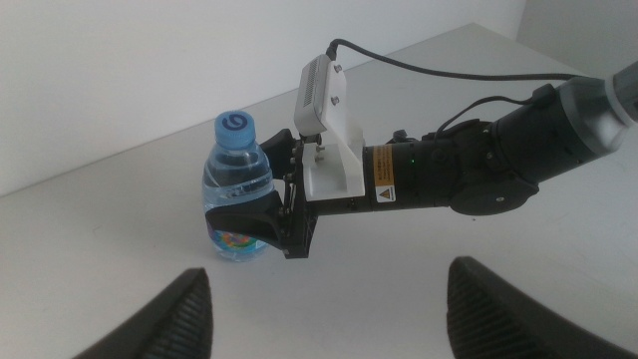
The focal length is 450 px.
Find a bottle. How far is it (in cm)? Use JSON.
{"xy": [237, 174], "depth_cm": 38.6}
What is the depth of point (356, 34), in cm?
70.1
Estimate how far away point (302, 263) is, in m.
0.456
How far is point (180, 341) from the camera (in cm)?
9.3
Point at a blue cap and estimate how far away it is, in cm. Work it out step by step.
Pixel: (233, 123)
Endpoints: (216, 131), (254, 128)
Span in pixels = sqrt((254 - 216)^2 + (131 - 128)^2) = 38 px
Actual span ≈ 3.2 cm
Distance from the camera = focal length * actual span / span in pixels = 450 * 3.2 / 38 = 37.9 cm
